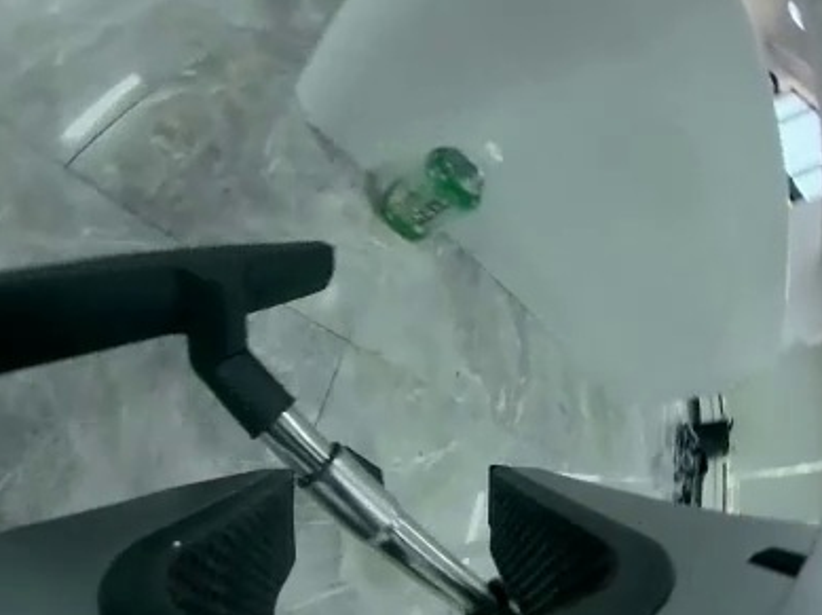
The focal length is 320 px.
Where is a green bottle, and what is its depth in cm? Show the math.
Position in the image: (417, 203)
Edges: (414, 172), (451, 219)
Size in the image = √((451 - 414)² + (219 - 172)²) = 60 px
Actual size ≈ 8.8 cm
Distance from the camera = focal length × actual size / size in the image = 320 × 8.8 / 60 = 46.9 cm
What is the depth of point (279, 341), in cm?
36.6
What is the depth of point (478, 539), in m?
0.49
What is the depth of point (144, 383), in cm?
26.3
